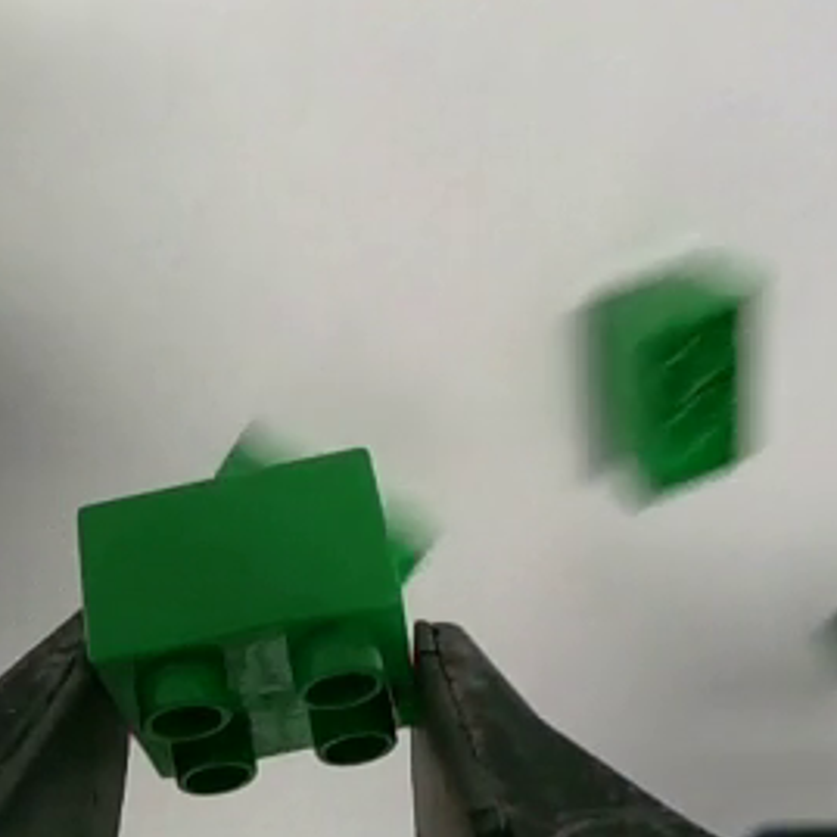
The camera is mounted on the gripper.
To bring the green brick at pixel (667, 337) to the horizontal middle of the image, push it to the left.
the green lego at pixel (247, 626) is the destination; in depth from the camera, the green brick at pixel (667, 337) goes closer
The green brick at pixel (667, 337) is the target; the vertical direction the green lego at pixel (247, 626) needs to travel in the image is up.
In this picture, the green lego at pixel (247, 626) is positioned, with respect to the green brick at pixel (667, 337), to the left.
